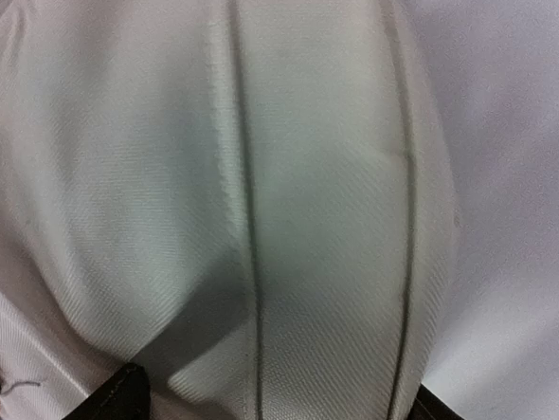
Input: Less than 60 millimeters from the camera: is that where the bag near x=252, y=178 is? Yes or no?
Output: No
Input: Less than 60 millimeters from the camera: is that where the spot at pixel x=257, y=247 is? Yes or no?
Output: No
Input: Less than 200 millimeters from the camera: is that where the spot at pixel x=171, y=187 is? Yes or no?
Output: Yes
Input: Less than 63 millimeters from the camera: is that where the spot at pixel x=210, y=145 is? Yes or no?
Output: No
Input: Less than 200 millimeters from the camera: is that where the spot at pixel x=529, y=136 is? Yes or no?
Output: Yes
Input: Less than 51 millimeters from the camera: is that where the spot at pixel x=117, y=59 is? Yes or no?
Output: No
